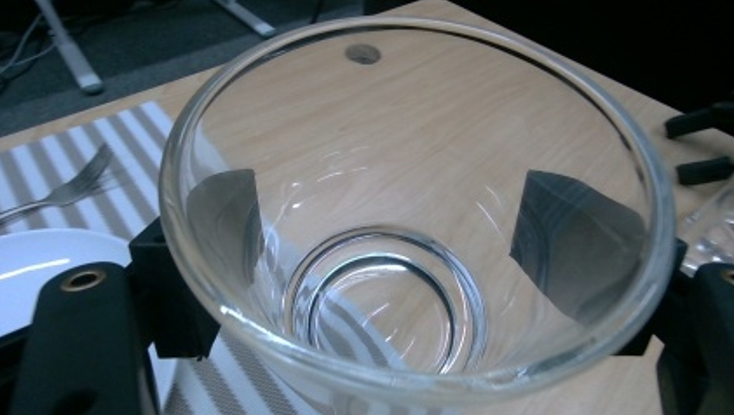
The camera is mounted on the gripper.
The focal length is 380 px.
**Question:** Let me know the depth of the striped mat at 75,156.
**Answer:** 33.7 cm

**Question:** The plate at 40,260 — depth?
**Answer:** 25.9 cm

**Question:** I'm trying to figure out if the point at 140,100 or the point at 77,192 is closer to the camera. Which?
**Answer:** the point at 77,192

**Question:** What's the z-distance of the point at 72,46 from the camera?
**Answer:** 153.1 cm

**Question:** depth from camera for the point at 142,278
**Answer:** 7.3 cm

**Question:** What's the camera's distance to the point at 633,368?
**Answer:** 25.7 cm

